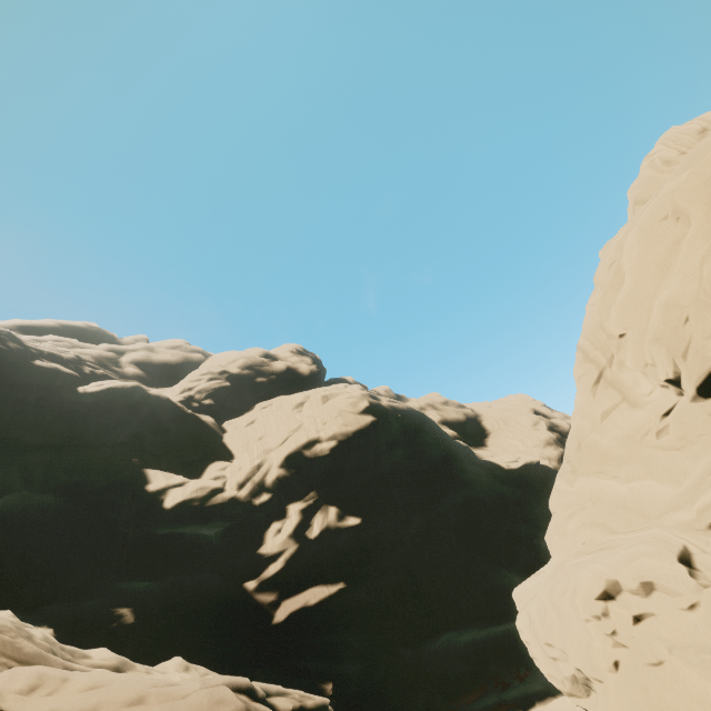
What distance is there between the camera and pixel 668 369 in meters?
15.9

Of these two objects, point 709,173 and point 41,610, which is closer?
point 709,173

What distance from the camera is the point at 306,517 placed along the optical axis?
129ft

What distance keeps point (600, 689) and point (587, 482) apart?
850 cm

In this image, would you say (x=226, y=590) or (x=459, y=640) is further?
(x=459, y=640)

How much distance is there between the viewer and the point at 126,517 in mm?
37406

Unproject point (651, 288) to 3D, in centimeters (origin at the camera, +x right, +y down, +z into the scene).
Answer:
(1469, -334, 1764)

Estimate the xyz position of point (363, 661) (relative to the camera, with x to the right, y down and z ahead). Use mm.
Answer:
(769, 28250, 32812)

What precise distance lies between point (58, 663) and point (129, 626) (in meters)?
25.0

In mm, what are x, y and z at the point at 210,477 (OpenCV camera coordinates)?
(-17714, 14864, 43438)

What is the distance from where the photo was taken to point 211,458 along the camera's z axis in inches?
1909

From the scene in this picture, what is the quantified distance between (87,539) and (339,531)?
2382 centimetres

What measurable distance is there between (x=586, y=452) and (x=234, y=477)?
119 feet

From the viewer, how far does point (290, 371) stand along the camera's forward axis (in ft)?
242

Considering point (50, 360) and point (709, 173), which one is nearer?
point (709, 173)

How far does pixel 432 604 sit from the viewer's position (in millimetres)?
36469

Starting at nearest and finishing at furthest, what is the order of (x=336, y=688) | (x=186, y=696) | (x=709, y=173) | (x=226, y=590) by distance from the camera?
(x=186, y=696) → (x=709, y=173) → (x=336, y=688) → (x=226, y=590)

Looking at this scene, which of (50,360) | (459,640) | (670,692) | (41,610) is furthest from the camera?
(50,360)

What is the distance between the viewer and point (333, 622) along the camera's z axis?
1325 inches

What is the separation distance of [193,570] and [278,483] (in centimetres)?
1130

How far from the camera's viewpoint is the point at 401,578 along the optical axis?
38250 millimetres

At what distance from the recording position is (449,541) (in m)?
44.7

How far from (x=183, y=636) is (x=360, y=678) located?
51.1 ft
